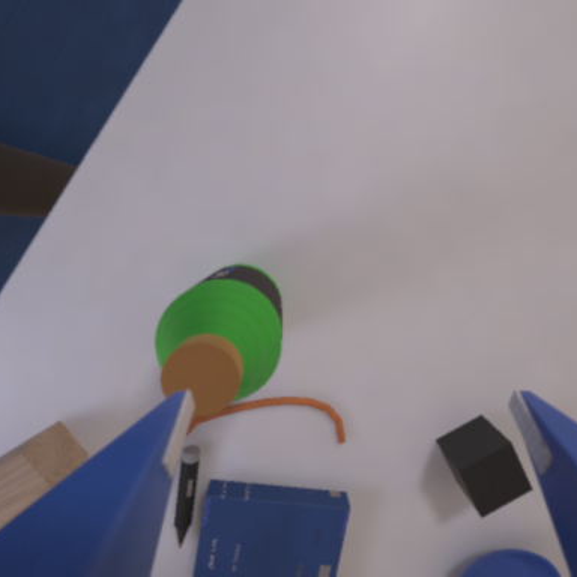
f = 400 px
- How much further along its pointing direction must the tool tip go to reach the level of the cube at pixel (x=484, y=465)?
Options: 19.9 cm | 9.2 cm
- 9.2 cm
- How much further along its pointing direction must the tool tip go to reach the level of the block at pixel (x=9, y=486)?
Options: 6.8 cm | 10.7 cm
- 6.8 cm
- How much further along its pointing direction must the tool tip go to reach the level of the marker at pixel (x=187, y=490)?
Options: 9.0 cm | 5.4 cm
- 9.0 cm
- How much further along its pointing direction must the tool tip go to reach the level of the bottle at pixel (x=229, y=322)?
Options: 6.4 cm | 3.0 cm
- 6.4 cm
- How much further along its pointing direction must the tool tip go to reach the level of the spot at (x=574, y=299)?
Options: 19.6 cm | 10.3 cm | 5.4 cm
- 19.6 cm
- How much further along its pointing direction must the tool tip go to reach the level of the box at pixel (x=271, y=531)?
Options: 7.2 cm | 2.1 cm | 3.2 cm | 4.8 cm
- 7.2 cm
